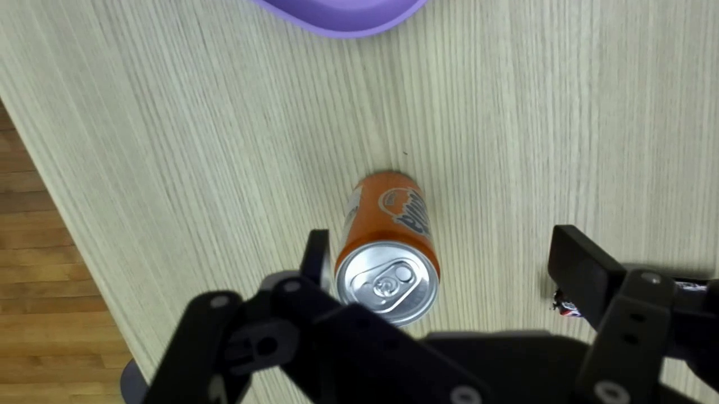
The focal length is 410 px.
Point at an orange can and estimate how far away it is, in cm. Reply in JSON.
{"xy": [388, 265], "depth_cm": 20.7}
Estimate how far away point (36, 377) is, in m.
1.441
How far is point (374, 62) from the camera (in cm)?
27.0
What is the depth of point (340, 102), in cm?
28.1
